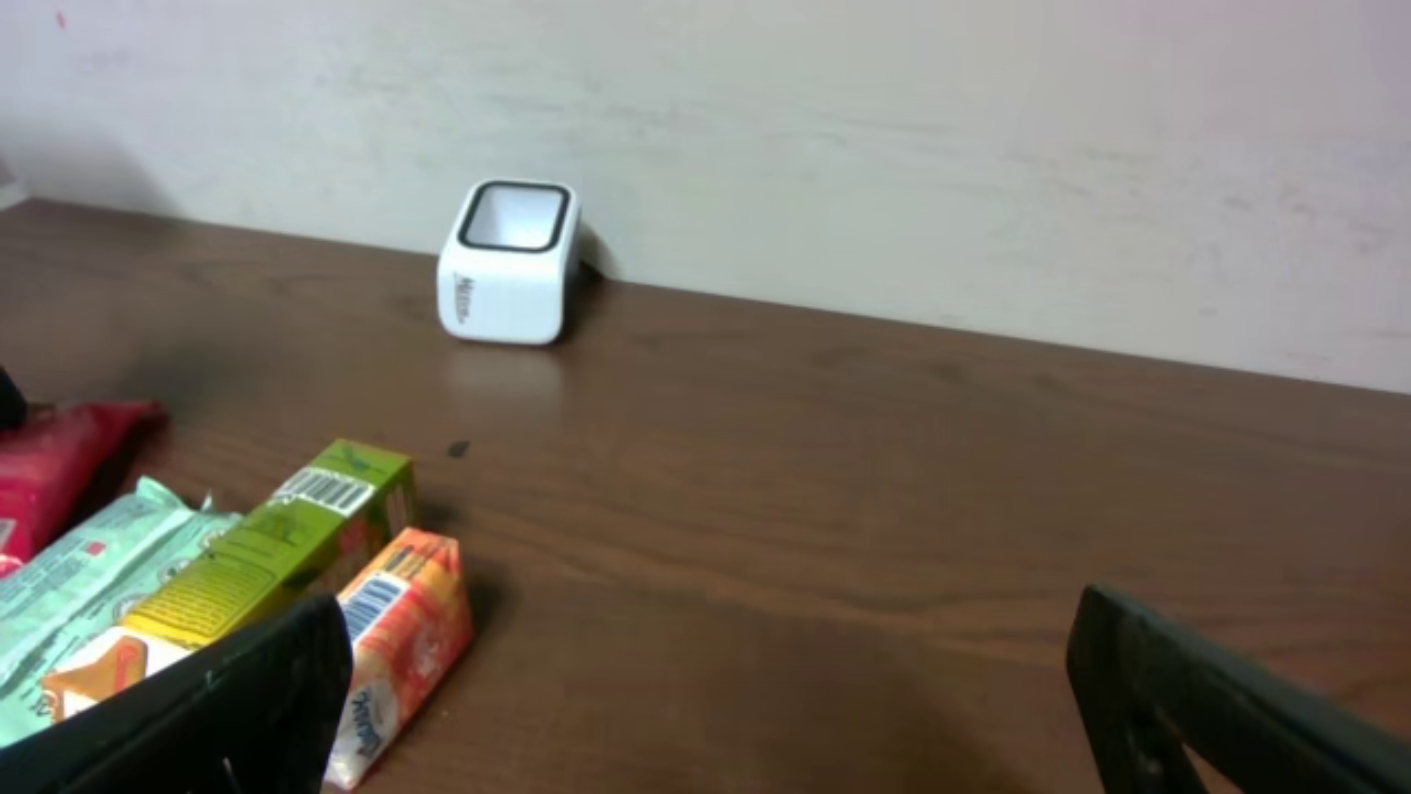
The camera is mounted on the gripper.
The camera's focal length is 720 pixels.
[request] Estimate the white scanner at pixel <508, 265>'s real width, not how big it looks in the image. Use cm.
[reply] About 9.1cm across.
